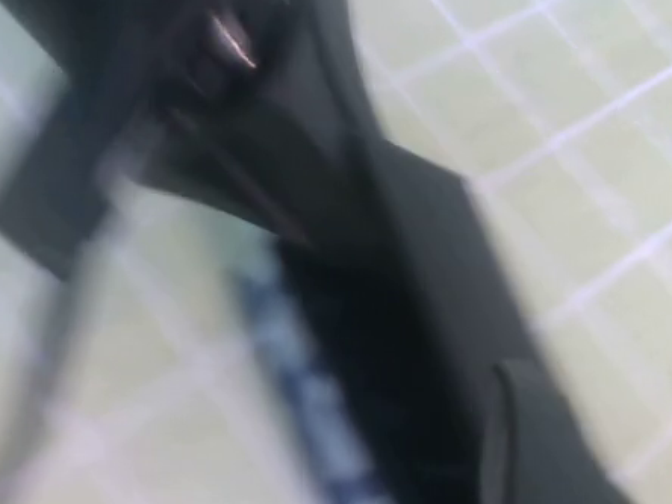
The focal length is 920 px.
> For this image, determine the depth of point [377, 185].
It's about 22.6 centimetres away.
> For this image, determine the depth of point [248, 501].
It's about 24.8 centimetres away.
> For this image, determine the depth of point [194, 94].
It's about 20.1 centimetres away.
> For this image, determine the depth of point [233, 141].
It's about 20.4 centimetres away.
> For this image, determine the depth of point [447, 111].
It's about 32.2 centimetres away.
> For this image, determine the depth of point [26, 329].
It's about 25.1 centimetres away.
